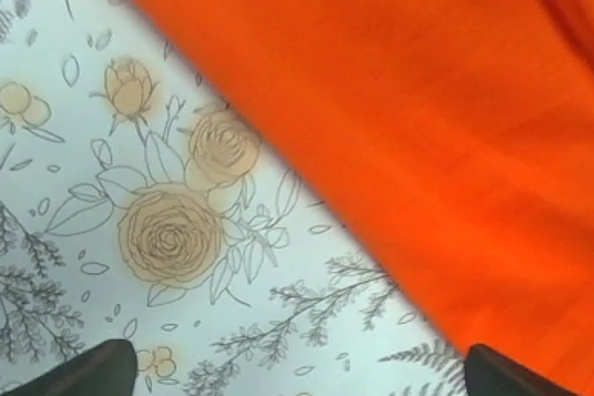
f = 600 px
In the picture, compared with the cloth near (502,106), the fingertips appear lower.
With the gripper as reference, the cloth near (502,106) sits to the right.
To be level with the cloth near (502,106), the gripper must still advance 0.130 meters.
